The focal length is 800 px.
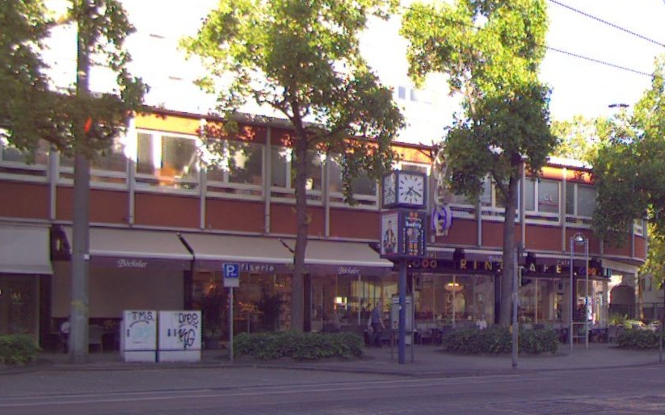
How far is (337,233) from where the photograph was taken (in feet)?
101

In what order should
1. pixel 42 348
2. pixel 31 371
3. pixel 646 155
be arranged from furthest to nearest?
1. pixel 646 155
2. pixel 42 348
3. pixel 31 371

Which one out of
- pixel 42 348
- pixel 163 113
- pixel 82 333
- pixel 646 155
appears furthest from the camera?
pixel 646 155

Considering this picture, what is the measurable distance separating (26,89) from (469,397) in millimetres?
13557

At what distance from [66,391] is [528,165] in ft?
60.4

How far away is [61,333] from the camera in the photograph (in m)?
27.1

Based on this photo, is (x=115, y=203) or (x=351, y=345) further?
(x=115, y=203)

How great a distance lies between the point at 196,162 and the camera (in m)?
28.9

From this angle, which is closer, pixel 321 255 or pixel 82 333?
pixel 82 333

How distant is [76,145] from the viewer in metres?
22.0

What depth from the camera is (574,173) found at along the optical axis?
1391 inches

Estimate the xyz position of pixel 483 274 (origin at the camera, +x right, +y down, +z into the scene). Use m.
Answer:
(6.78, 2.82, 35.39)

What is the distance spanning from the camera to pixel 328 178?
102 ft

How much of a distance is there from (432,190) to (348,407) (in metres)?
21.6

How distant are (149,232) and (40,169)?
140 inches

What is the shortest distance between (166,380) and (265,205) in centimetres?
1183

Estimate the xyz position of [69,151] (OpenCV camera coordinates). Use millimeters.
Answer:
(-6945, -1363, 23755)

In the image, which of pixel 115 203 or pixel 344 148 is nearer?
pixel 115 203

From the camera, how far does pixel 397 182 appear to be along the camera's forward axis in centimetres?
2331

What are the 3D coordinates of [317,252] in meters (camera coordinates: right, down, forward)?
(-0.47, 1.51, 28.22)

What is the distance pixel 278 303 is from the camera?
31746 mm

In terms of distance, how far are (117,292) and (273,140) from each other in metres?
7.43

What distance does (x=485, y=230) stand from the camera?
3323cm
